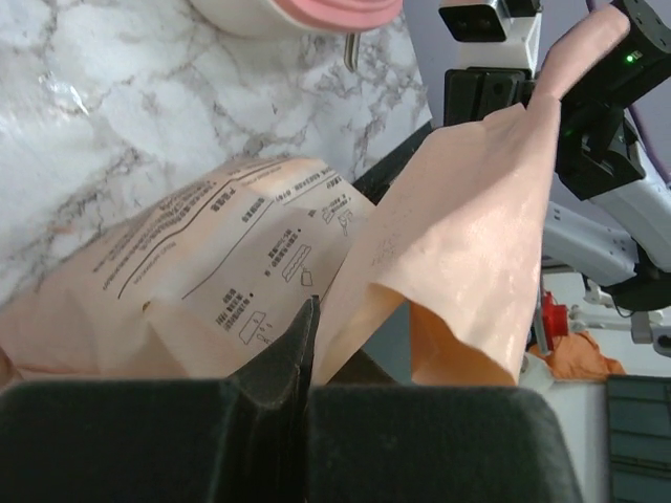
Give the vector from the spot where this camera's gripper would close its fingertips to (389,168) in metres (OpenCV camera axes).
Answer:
(0.078, -0.142, 0.425)

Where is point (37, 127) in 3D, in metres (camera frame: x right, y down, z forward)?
(-0.165, -0.071, 0.222)

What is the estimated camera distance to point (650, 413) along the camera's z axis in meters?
1.735

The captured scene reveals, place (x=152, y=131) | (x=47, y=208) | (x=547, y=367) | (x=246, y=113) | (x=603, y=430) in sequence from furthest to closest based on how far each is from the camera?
(x=547, y=367), (x=603, y=430), (x=246, y=113), (x=152, y=131), (x=47, y=208)

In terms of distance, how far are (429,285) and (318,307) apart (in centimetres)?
5.4

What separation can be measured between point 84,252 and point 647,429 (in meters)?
2.156

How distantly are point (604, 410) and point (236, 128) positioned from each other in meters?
2.207

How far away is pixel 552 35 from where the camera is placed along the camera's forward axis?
2.083 ft

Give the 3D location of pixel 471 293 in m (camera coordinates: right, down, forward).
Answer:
(0.030, 0.008, 0.091)

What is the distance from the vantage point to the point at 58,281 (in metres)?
0.209

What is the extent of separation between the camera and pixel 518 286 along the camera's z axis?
0.095 meters

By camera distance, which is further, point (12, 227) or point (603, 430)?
point (603, 430)

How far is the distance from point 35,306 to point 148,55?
182 mm

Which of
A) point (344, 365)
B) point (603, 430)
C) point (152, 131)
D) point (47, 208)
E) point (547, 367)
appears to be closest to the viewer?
point (344, 365)

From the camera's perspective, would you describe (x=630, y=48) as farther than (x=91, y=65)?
Yes

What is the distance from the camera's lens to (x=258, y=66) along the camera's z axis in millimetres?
371

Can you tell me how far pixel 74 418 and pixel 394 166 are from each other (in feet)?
1.921

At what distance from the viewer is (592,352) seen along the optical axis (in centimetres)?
224.4

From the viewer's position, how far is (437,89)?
2.473 ft

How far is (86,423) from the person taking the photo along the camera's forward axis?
32 mm

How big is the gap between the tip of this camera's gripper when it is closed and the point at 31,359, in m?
0.152

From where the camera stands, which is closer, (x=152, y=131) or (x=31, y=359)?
(x=31, y=359)

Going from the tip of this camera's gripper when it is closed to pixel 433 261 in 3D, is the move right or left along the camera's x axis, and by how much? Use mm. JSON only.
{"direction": "right", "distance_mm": 27}

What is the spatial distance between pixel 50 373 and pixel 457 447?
224 mm

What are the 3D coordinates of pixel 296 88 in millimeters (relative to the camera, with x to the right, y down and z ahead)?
(-43, -170, 415)

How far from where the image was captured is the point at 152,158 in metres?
0.277

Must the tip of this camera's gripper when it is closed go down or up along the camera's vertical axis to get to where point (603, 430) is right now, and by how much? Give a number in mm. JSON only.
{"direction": "down", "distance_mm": 758}
